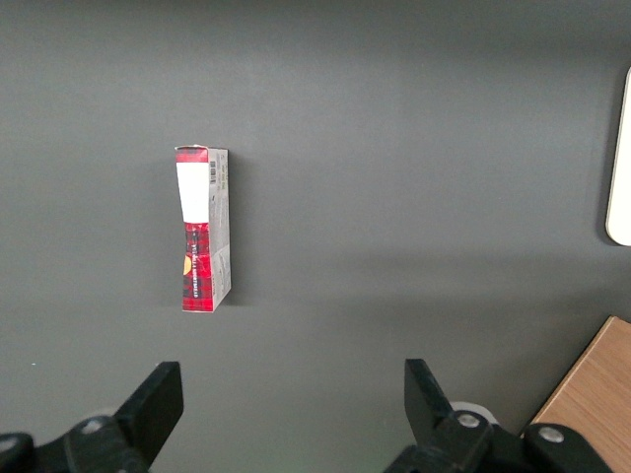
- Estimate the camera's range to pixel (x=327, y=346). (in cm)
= 59.1
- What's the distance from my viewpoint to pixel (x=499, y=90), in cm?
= 51.7
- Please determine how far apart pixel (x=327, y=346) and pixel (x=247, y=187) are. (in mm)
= 269
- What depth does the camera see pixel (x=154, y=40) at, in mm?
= 502
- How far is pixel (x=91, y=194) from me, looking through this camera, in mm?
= 541
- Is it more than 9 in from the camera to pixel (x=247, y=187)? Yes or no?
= Yes
